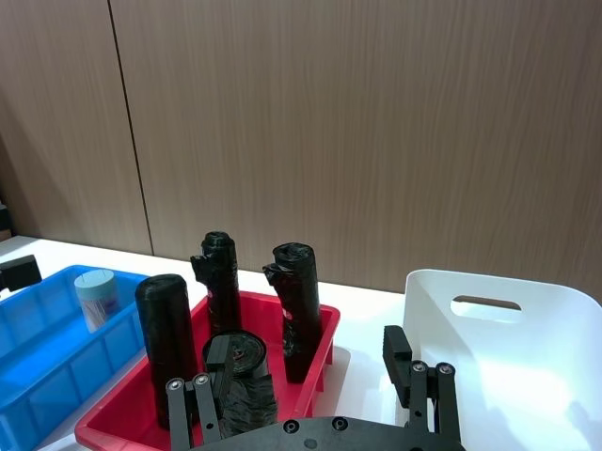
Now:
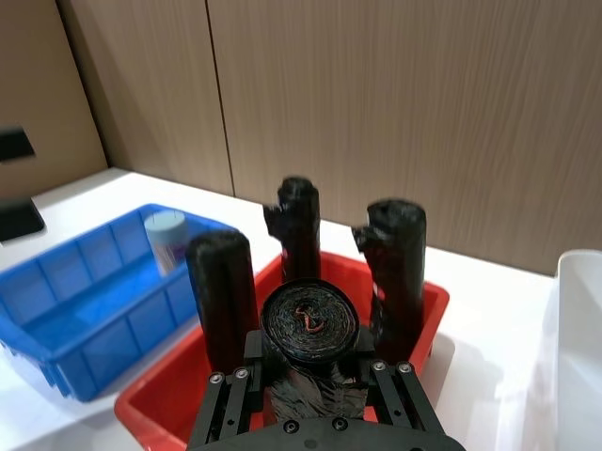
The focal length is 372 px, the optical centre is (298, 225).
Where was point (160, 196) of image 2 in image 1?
[78, 259]
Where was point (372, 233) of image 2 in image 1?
[277, 269]
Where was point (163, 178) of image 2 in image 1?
[76, 243]
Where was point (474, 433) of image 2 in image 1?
[366, 412]
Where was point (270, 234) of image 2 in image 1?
[197, 279]
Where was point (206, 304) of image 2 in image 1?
[152, 337]
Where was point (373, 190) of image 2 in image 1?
[278, 237]
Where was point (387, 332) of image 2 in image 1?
[296, 345]
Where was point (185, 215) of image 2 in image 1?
[113, 272]
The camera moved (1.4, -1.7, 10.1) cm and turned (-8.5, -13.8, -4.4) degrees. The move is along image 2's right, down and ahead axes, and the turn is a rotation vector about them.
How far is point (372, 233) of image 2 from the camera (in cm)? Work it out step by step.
In image 1: (277, 269)
Lens distortion: small
With the camera's turn undone = (277, 269) rotated by (8.5, 13.8, 4.4) degrees = (366, 215)
Disparity in y = 215 − 233 = -18 px
Pixels from centre = 215 − 225 = -10 px
Depth = (focal length × move down − pixels from centre × move ahead) / disparity = (372 × (-1.7) − (-10) × 10.1) / (-18) = (-632.4 − (-101)) / (-18) = -531.4 / (-18) = 29.5 cm
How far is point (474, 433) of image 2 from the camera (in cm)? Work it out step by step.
In image 1: (366, 412)
Lens distortion: small
With the camera's turn undone = (366, 412) rotated by (8.5, 13.8, 4.4) degrees = (444, 365)
Disparity in y = 365 − 433 = -68 px
Pixels from centre = 365 − 225 = 140 px
Depth = (focal length × move down − pixels from centre × move ahead) / disparity = (372 × (-1.7) − 140 × 10.1) / (-68) = (-632.4 − 1414) / (-68) = -2046.4 / (-68) = 30.1 cm
